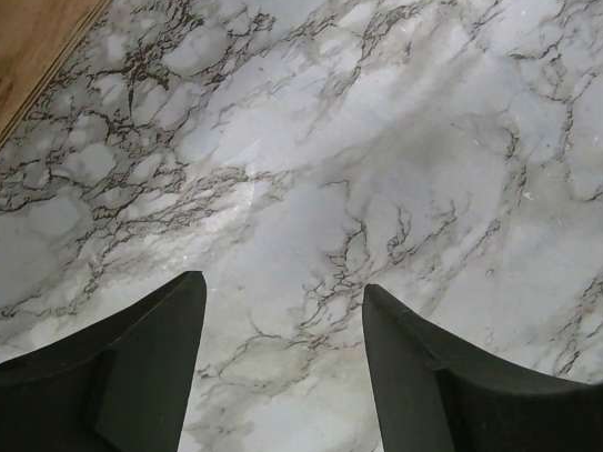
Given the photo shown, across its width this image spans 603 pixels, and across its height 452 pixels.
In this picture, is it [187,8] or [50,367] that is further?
[187,8]

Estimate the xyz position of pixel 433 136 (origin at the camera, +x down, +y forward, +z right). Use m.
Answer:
(-0.053, 0.262, 0.079)

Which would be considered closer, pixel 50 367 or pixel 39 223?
pixel 50 367

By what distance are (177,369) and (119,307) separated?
0.183 metres

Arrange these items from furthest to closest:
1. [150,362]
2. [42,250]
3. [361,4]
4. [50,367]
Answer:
1. [42,250]
2. [361,4]
3. [150,362]
4. [50,367]

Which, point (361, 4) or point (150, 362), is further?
point (361, 4)

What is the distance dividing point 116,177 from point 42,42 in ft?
0.276

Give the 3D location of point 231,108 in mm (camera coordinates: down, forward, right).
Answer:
(-70, 262, -42)

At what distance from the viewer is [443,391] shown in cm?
6.0

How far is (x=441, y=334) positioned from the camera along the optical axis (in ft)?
0.307

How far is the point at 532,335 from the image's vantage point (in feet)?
0.905

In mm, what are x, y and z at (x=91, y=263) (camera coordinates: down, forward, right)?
(24, 274, -135)

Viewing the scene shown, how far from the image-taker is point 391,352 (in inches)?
3.85

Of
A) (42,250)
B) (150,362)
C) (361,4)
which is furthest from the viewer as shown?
(42,250)

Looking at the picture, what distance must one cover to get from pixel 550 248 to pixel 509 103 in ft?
0.300

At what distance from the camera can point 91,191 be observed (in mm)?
269

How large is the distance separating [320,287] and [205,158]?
10.6 centimetres

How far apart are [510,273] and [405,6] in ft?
0.564

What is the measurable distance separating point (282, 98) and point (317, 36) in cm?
4.0

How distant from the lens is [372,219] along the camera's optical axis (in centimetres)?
26.8

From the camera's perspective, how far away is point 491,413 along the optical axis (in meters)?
0.045

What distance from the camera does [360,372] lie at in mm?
280

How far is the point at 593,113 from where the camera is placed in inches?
10.19
